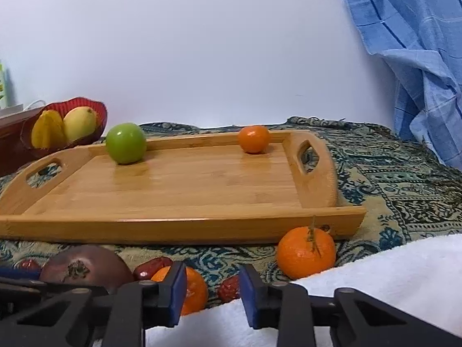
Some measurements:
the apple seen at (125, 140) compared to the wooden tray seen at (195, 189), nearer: The wooden tray
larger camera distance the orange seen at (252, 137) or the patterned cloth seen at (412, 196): The orange
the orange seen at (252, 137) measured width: 4 cm
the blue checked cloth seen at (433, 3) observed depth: 48 cm
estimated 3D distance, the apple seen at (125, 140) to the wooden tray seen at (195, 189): 15 cm
